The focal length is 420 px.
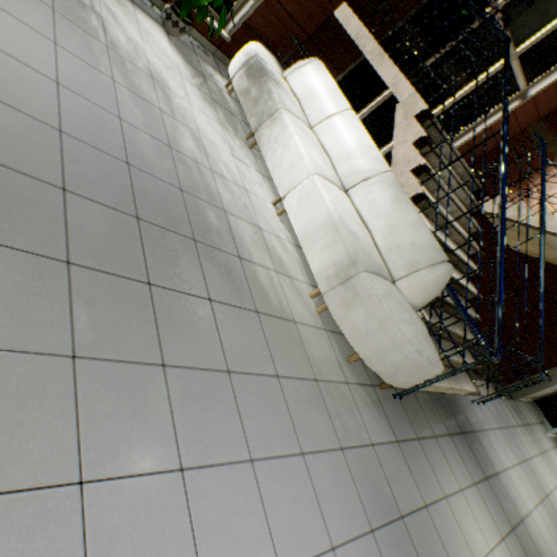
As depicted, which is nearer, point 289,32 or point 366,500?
point 366,500

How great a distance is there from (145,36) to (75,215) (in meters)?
3.17

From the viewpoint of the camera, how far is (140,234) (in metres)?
2.54

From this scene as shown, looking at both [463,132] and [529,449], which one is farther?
[463,132]

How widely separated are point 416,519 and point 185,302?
2.46 metres

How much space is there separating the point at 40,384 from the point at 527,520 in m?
6.05

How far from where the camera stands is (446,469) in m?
4.44

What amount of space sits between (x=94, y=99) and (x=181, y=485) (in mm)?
2626

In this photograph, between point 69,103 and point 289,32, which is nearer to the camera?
point 69,103

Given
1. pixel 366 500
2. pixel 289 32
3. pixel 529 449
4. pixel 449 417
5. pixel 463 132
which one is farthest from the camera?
pixel 463 132

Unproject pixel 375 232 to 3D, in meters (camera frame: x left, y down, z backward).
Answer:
(-0.95, -0.48, -4.43)

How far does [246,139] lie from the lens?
16.7 ft

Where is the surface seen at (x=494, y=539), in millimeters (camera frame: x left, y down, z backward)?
(-2010, 2470, -4433)

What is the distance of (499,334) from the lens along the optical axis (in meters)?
4.17

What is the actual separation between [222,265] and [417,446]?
2.58 meters

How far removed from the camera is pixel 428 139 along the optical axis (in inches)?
196

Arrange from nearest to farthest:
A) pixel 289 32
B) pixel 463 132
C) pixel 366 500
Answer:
pixel 366 500 → pixel 289 32 → pixel 463 132

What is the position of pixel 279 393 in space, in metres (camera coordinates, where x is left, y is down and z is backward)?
(0.02, 0.75, -2.84)

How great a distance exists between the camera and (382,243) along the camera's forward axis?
4.37 metres

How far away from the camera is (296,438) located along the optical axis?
2735mm

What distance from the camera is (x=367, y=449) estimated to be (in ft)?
11.1

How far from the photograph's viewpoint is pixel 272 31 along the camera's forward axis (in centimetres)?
602

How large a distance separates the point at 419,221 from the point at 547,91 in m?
7.22
